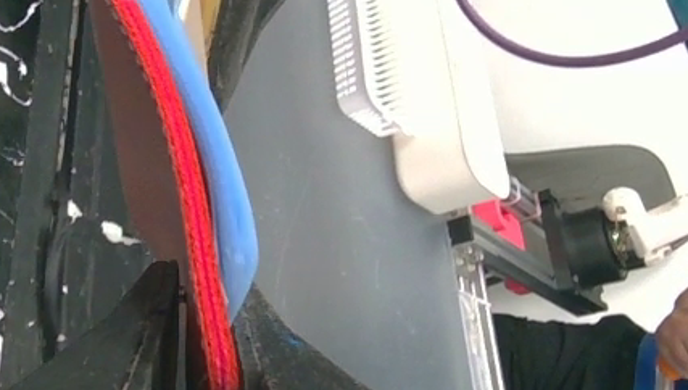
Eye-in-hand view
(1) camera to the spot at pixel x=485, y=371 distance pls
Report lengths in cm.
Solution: 79.2 cm
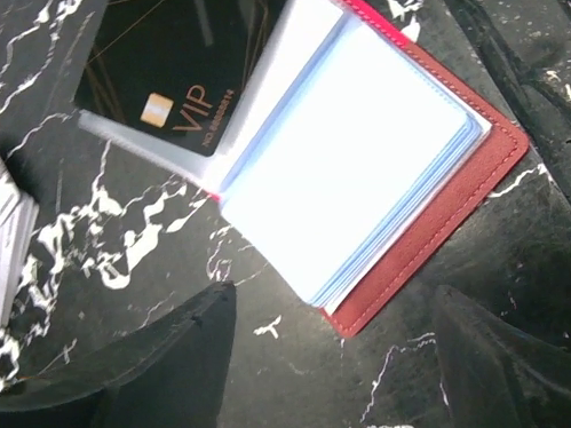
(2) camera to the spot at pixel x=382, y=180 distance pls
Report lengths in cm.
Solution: 18.3 cm
